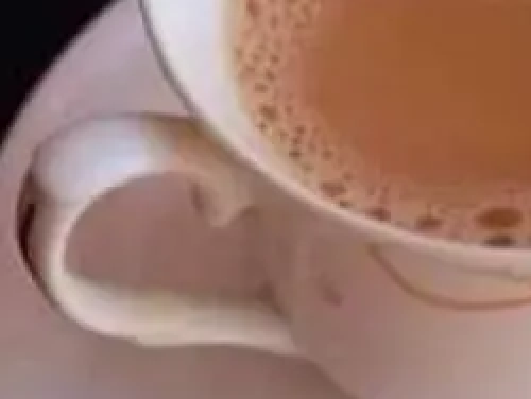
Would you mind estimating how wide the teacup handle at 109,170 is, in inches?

roughly 1.0 in

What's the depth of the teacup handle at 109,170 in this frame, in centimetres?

roughly 57.1 cm

